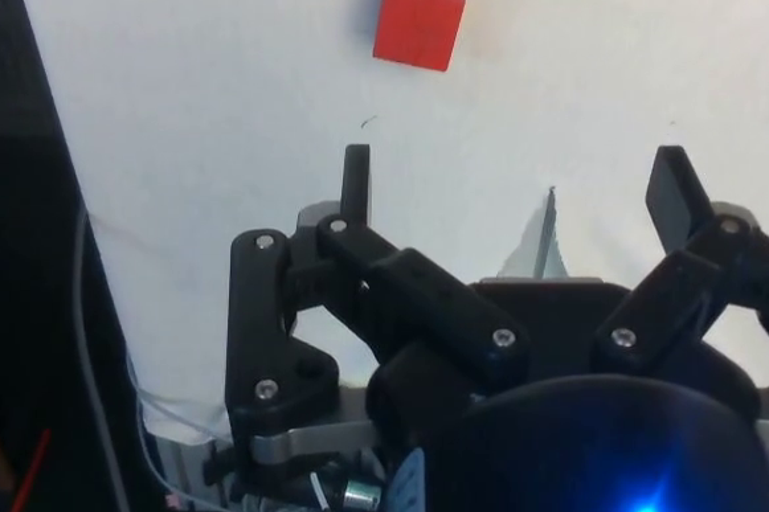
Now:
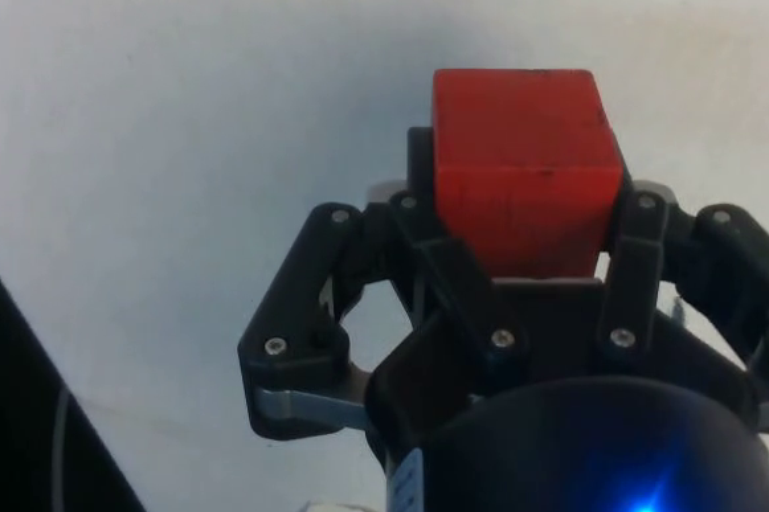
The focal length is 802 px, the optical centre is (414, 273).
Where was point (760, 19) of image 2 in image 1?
out of view
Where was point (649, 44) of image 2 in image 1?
[540, 0]
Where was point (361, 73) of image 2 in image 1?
[358, 1]
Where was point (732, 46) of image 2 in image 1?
[590, 8]
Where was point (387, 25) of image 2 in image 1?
out of view
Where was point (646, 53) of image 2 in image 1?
[539, 6]
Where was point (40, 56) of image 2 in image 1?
out of view
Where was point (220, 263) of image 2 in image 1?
[235, 137]
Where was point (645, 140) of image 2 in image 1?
[535, 67]
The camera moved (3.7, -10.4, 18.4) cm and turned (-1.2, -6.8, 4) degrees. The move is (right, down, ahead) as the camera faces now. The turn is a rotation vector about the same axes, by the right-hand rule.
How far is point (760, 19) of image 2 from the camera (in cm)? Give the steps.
Same point in image 1: out of view, so can't triangulate
Estimated depth ≈ 32.4 cm
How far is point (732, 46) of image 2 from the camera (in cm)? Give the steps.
Same point in image 1: (590, 8)
Lens distortion: small
With the camera's turn undone = (590, 8) rotated by (1.2, 6.8, -4) degrees = (674, -35)
Shift in y = -35 - 46 = -81 px
Pixels from centre = -35 - 273 = -308 px
Depth = (focal length · move down - pixels from centre · move ahead) / shift = (802 · (-10.4) - (-308) · 18.4) / (-81) = (-8340.8 - (-5667.2)) / (-81) = -2673.6 / (-81) = 33.0 cm
